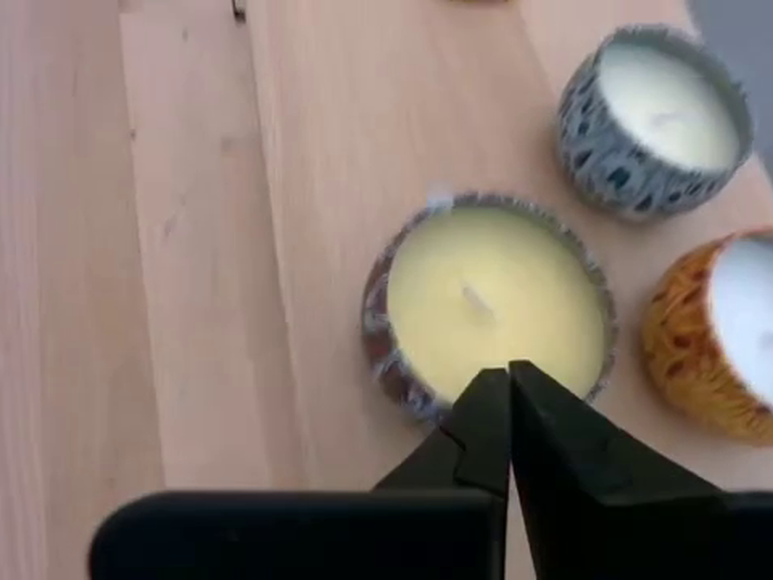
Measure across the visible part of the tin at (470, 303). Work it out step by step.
True span ≈ 6.3 cm
Endpoints: (360, 319), (608, 285)
Apparent span = sqrt((608 - 360)^2 + (319 - 285)^2) = 250 px
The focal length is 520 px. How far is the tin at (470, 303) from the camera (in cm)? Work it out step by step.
Distance = focal length * true span / apparent span = 520 * 6.3 / 250 = 13.1 cm
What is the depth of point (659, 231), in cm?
18.6
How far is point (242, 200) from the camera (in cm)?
30.9
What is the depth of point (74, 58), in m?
0.315
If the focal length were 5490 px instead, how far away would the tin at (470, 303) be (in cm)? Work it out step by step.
Distance = focal length * true span / apparent span = 5490 * 6.3 / 250 = 138.3 cm
